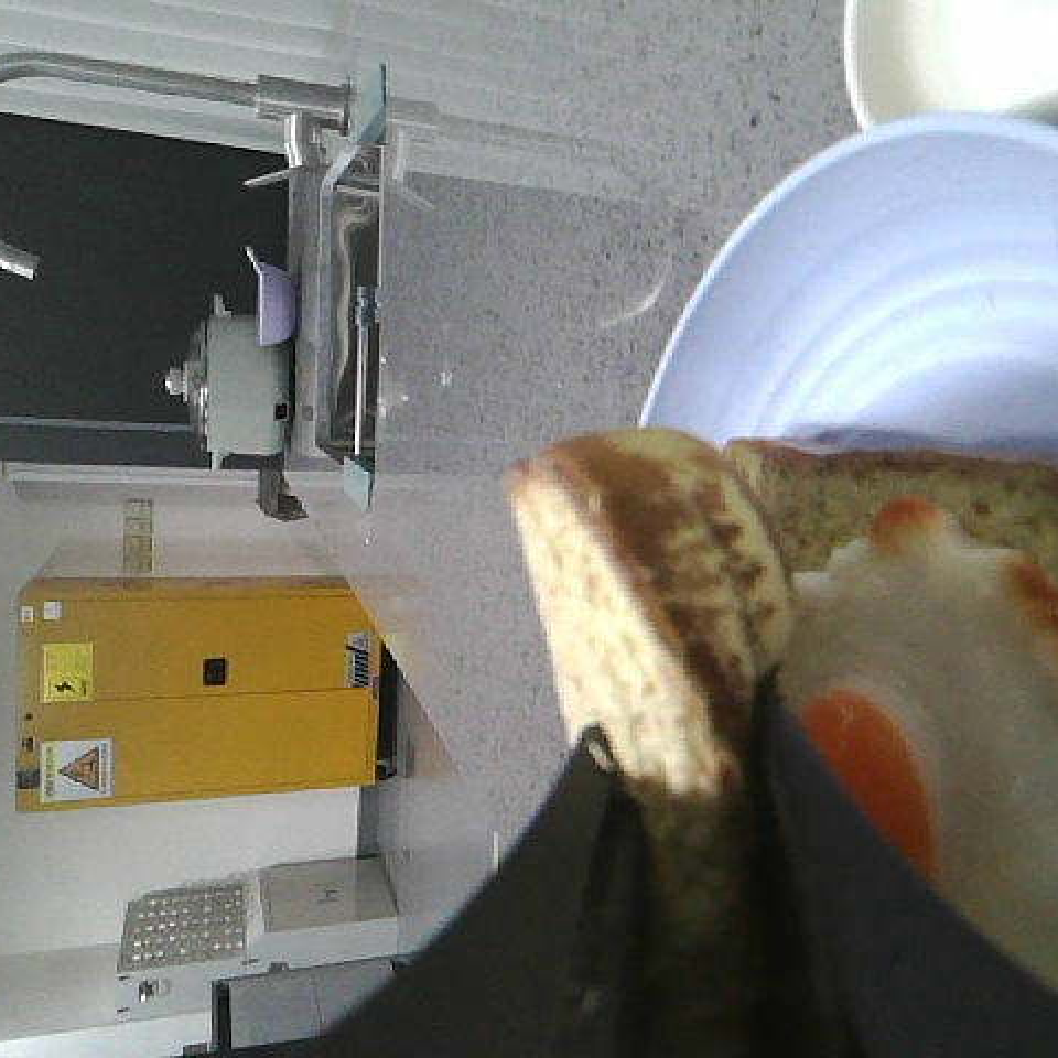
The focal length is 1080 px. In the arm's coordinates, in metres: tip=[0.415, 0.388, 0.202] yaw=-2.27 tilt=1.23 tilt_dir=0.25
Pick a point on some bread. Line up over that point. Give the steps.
Bread: pixel (662, 585)
Where the gripper would land: (1007, 790)
Error right in the image ≈ 0.019 m (measured parallel to the ground, though from here the point appears left of the landing spot)
Error up in the image ≈ 0.020 m
Image right, in the arm's axes = (cos(yaw), sin(yaw)) = (cos(-2.27), sin(-2.27)) = (-0.644, -0.765)
Image up, in the arm's axes = (-sin(yaw), cos(yaw)) = (0.765, -0.644)
Move = error right · image right + error up · image up = 0.019 · (-0.644, -0.765) + 0.020 · (0.765, -0.644) = (0.003, -0.027) m
New position = tip + move = (0.415, 0.388) + (0.003, -0.027) = (0.418, 0.361) m
Length of the move = √(0.003² + (-0.027)²) = 0.027 m
Lined up already (within 0.02 m)? 0.027 ≥ 0.02, so no
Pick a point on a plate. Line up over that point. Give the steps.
Plate: pixel (966, 281)
Where the gripper would land: (1007, 790)
Error right in the image ≈ -0.028 m
Error up in the image ≈ 0.082 m
Image right, in the arm's axes = (cos(yaw), sin(yaw)) = (cos(-2.27), sin(-2.27)) = (-0.644, -0.765)
Image up, in the arm's axes = (-sin(yaw), cos(yaw)) = (0.765, -0.644)
Move = error right · image right + error up · image up = -0.028 · (-0.644, -0.765) + 0.082 · (0.765, -0.644) = (0.081, -0.031) m
New position = tip + move = (0.415, 0.388) + (0.081, -0.031) = (0.496, 0.357) m
Length of the move = √(0.081² + (-0.031)²) = 0.087 m
Lined up already (within 0.02 m)? 0.087 ≥ 0.02, so no
